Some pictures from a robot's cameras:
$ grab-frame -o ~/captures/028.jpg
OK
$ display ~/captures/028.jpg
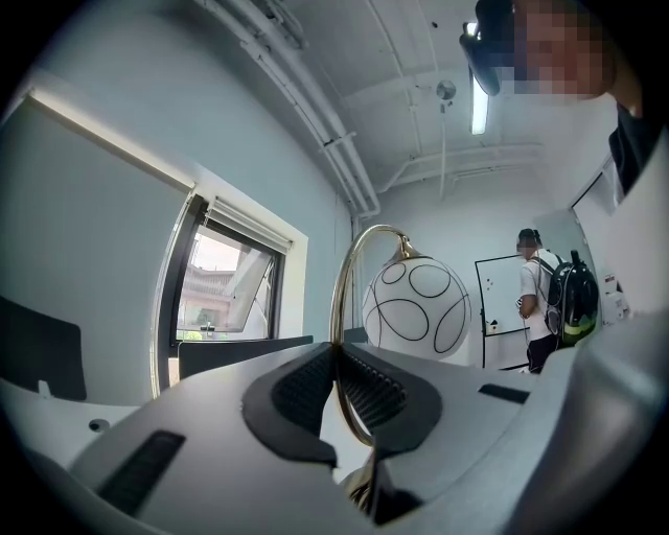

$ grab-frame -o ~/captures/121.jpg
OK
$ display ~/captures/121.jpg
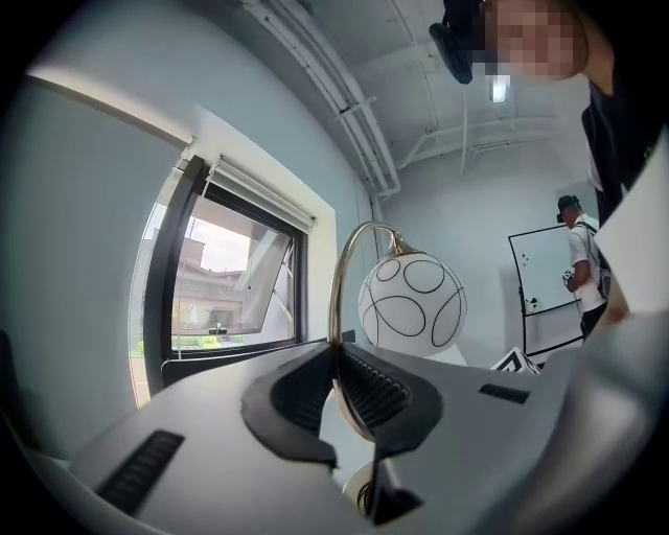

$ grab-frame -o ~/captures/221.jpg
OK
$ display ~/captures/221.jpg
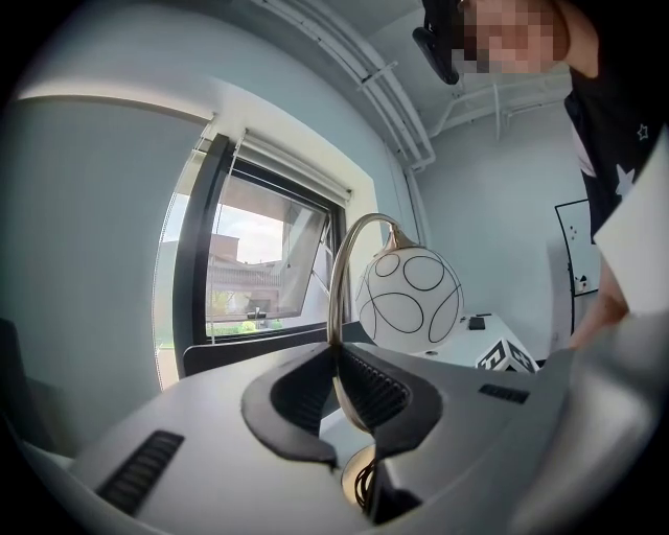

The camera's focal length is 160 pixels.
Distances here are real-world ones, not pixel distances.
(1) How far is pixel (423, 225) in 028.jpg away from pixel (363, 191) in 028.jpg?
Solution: I'd say 1.1 m.
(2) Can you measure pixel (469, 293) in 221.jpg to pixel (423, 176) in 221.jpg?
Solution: The distance is about 1.6 m.
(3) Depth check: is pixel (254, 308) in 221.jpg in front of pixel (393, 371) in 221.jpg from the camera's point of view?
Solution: No.
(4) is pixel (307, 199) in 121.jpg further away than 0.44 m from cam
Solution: Yes.
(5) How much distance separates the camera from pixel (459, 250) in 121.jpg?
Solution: Depth: 1.7 m.
